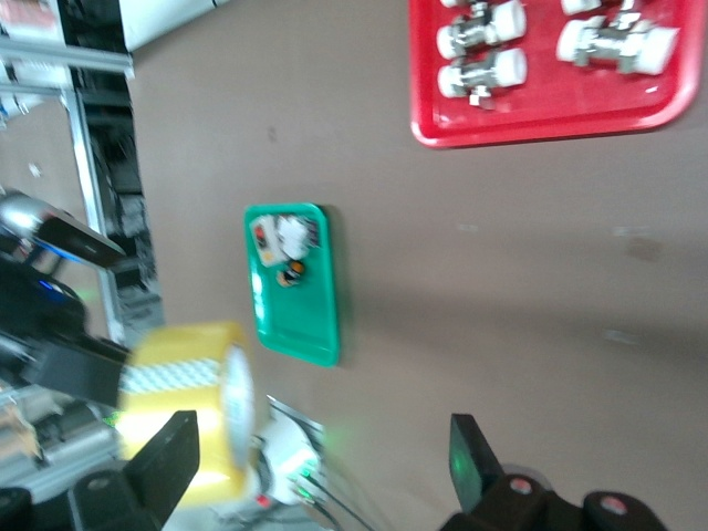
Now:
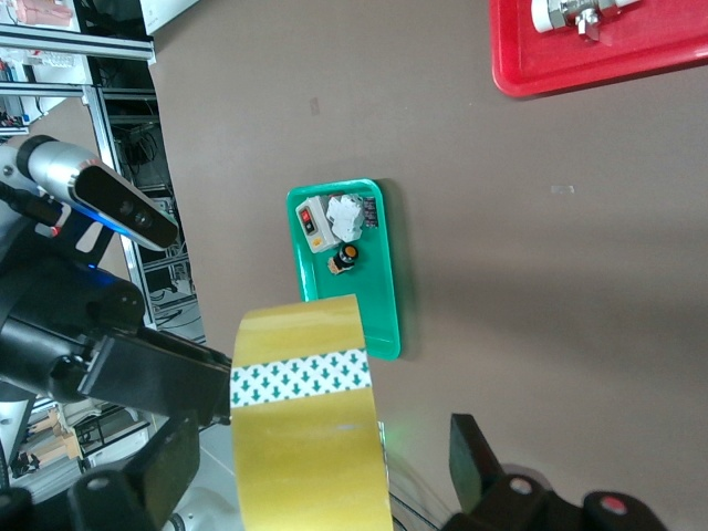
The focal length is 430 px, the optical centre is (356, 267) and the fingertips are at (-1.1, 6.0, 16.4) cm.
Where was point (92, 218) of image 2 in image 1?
[48, 249]
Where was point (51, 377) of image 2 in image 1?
[10, 372]
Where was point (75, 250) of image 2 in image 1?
[34, 271]
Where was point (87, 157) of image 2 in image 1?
[46, 207]
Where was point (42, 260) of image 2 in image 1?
[8, 278]
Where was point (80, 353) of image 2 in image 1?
[32, 354]
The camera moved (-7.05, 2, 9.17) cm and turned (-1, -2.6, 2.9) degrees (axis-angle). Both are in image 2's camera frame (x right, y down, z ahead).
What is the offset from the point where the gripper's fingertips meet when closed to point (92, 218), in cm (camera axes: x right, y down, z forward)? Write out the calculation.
Match in image 1: (48, 249)
Lens distortion: small
Without the rotation = (48, 249) rotated by (1, 2.6, -2.9) degrees = (76, 257)
Parallax in y = 257 - 218 = 39 px
Pixels from centre = 257 - 267 = -10 px
Depth = (focal length * move down - pixels from centre * move ahead) / parallax = (430 * 2 - (-10) * 9.17) / 39 = (860 - (-91.7)) / 39 = 951.7 / 39 = 24.4 cm
Right of the camera: about -15.2 cm
Down from the camera: about -2.8 cm
Offset = (right, down, depth) - fingertips = (-15.2, -2.8, 24.4) - (-1.1, 6.0, 16.4) = (-14.1, -8.8, 8.0) cm
Between the fingers? no
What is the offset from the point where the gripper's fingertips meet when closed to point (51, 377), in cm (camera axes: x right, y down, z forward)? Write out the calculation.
Match in image 1: (10, 372)
Lens distortion: small
Without the rotation = (10, 372) rotated by (1, 2.6, -2.9) degrees = (48, 377)
Parallax in x = 48 - 51 = -3 px, too small to triangulate
Depth by eye: about 19.5 cm
Right of the camera: about -14.1 cm
Down from the camera: about 5.1 cm
Offset = (right, down, depth) - fingertips = (-14.1, 5.1, 19.5) - (-1.1, 6.0, 16.4) = (-13.0, -0.9, 3.1) cm
Between the fingers? no
